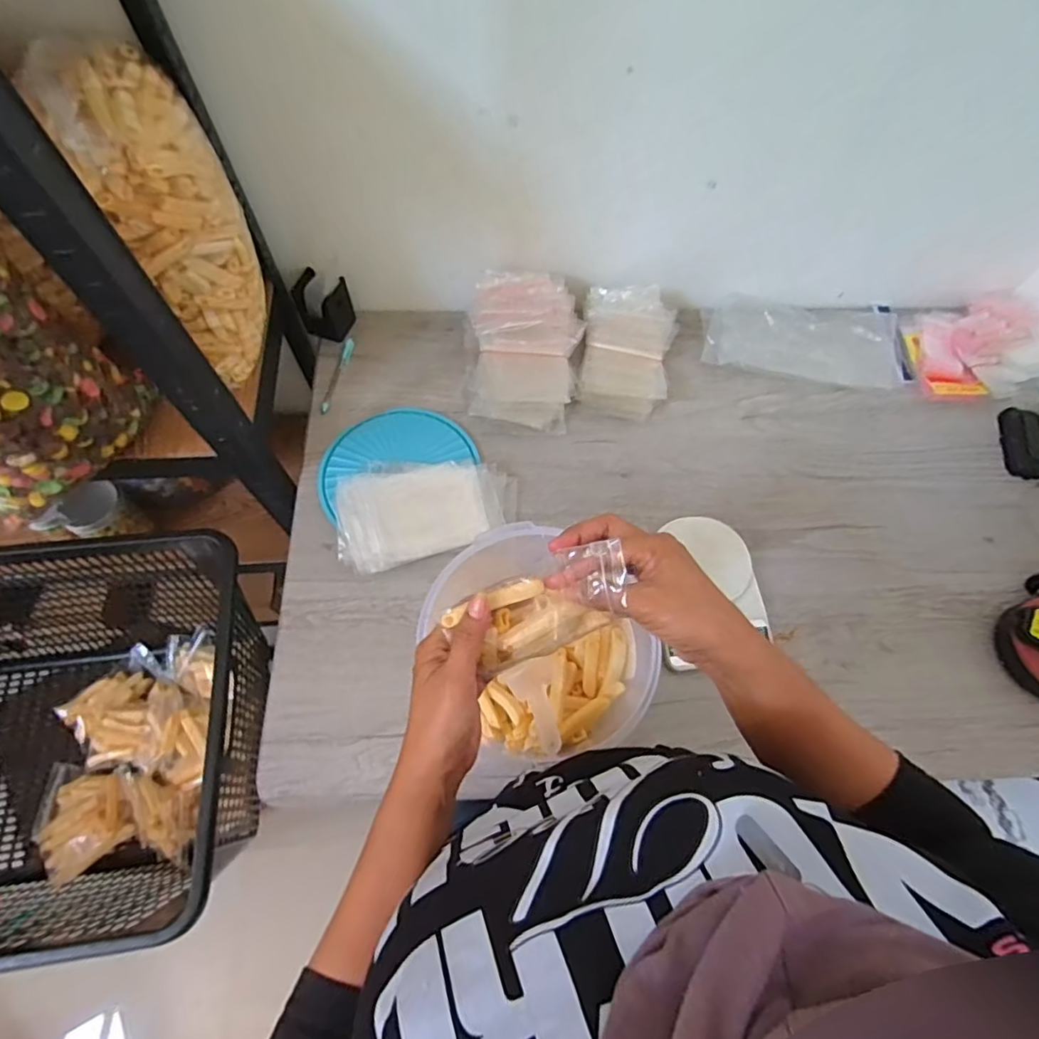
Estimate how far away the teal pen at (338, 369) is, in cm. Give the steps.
Opposite edges: (351, 337), (324, 414)
True size across the view: about 11.8 cm
Size in pixels = sqrt((351 - 324)^2 + (414 - 337)^2) = 82 px
Focal length: about 570 px
Depth = focal length * true size / size in pixels = 570 * 11.8 / 82 = 82.0 cm
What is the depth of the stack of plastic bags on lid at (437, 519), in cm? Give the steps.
Opposite edges: (337, 528), (515, 505)
True size across the view: about 22.8 cm
Size in pixels = sqrt((515 - 337)^2 + (528 - 505)^2) = 179 px
Depth = focal length * true size / size in pixels = 570 * 22.8 / 179 = 72.6 cm
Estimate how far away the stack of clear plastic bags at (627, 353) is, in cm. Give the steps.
Opposite edges: (635, 286), (635, 420)
True size across the view: about 19.2 cm
Size in pixels = 420 - 286 = 134 px
Depth = focal length * true size / size in pixels = 570 * 19.2 / 134 = 81.7 cm
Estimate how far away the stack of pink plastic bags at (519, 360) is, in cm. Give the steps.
Opposite edges: (528, 272), (528, 428)
True size across the view: about 21.4 cm
Size in pixels = 428 - 272 = 156 px
Depth = focal length * true size / size in pixels = 570 * 21.4 / 156 = 78.2 cm
